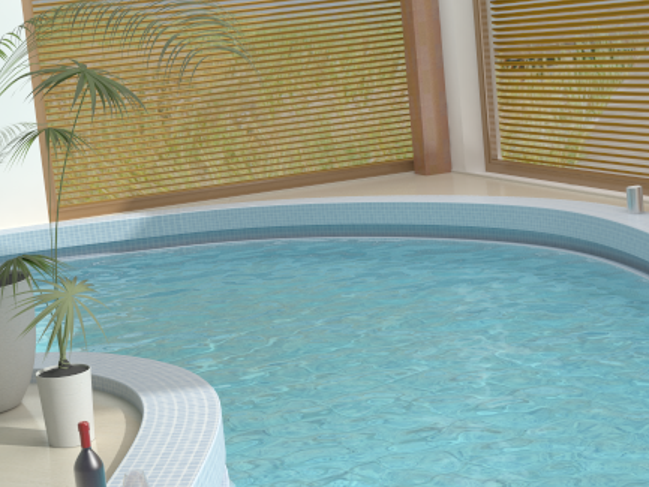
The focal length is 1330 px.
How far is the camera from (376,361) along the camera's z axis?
7843 millimetres

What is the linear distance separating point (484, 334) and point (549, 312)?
65cm

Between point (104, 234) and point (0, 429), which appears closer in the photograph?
point (0, 429)

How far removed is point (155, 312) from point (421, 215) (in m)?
3.05

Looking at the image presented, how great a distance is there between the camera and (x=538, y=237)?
1112 centimetres

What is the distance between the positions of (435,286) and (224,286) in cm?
175

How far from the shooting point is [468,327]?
8.50m

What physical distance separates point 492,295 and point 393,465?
11.4 feet

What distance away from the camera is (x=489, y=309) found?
8.95 m

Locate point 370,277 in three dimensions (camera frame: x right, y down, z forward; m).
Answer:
(0.35, 0.27, 10.37)

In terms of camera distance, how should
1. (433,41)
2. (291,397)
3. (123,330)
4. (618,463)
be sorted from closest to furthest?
(618,463)
(291,397)
(123,330)
(433,41)

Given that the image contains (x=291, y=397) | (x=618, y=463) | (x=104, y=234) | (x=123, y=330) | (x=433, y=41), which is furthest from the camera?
(x=433, y=41)

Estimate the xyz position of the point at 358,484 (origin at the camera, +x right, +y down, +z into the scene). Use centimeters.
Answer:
(14, 104, 581)

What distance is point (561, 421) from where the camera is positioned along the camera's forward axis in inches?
254

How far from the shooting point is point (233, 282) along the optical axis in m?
10.7

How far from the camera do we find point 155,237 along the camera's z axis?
12770mm

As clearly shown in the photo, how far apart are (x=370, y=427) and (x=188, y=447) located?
1425mm

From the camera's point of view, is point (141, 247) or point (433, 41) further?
point (433, 41)

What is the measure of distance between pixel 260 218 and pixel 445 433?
21.0 feet

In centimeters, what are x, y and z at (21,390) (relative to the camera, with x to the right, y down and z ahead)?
(-150, 73, 648)

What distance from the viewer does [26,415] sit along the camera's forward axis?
6357mm

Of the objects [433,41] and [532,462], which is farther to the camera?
[433,41]

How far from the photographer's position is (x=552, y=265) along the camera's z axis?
10.2 meters
